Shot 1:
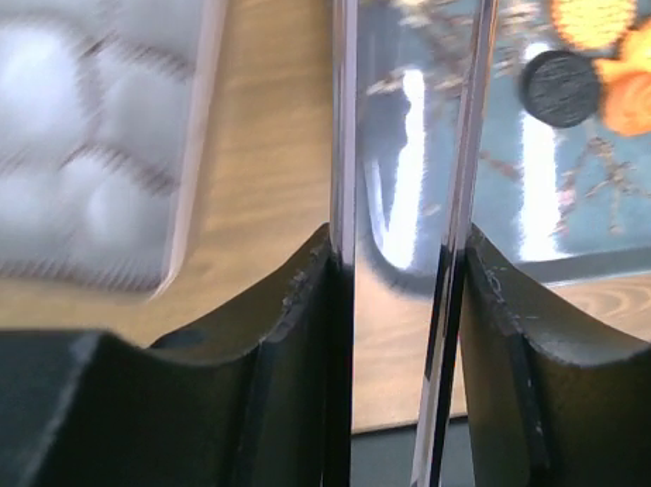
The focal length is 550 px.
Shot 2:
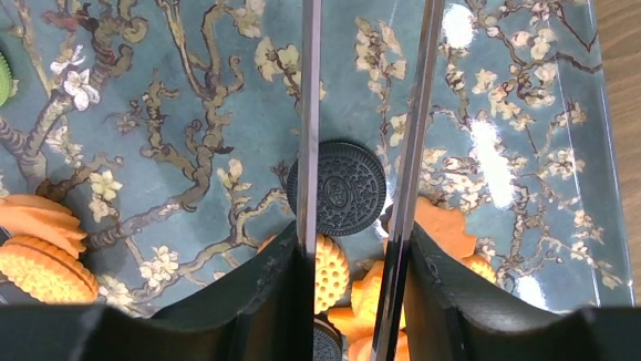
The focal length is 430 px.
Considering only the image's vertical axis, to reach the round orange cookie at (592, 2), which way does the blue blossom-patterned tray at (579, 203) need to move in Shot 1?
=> Up.
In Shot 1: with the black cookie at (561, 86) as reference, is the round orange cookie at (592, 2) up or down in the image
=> Up.
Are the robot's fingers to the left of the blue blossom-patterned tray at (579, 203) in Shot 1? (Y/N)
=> Y.
